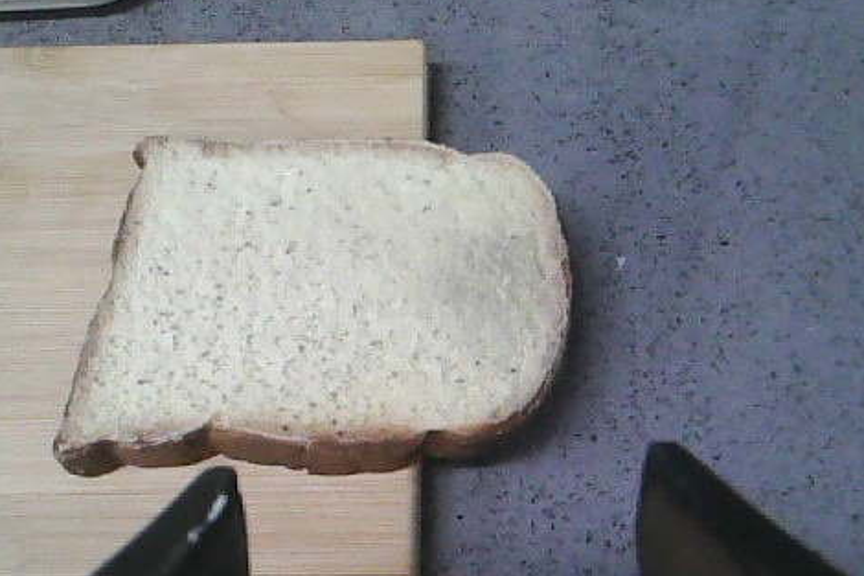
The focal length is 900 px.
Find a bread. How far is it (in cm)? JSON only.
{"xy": [320, 306], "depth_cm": 26.4}
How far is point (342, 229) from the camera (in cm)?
27.7
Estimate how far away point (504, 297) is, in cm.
26.2
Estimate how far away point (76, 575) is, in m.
0.24
